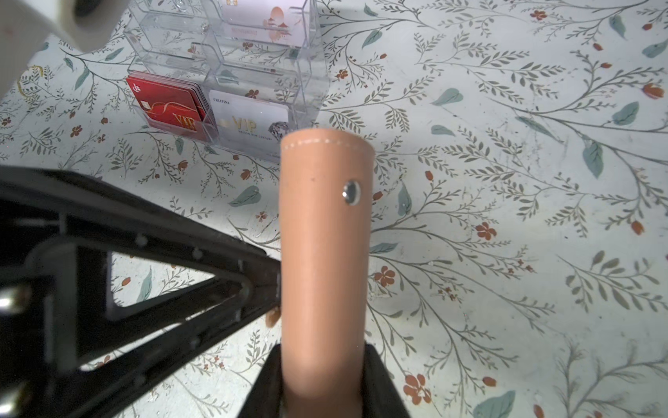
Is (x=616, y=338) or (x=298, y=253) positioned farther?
(x=616, y=338)

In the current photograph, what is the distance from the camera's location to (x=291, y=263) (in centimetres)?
7.1

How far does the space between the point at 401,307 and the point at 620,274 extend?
159 millimetres

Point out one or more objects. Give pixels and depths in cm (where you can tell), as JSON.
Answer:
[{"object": "white VIP card", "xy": [249, 118], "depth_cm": 25.0}, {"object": "pale card", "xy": [263, 13], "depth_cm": 22.6}, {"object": "clear acrylic box", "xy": [308, 62]}]

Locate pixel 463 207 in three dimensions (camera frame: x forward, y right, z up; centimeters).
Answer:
(23.3, 11.2, 0.2)

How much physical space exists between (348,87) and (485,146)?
0.152m

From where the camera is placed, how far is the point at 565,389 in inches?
7.11

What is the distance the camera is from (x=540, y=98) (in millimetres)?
261

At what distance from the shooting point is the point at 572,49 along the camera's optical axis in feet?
0.907

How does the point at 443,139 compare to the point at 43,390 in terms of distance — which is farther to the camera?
the point at 443,139

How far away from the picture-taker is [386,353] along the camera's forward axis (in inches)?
7.87

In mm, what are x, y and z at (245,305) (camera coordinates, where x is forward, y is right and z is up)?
(95, -33, -33)

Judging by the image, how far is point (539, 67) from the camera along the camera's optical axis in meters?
0.274

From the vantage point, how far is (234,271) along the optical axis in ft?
0.300

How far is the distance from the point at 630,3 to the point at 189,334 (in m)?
0.473

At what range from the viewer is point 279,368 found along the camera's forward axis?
8.1 centimetres

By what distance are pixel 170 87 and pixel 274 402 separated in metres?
0.285

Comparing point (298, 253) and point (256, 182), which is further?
point (256, 182)
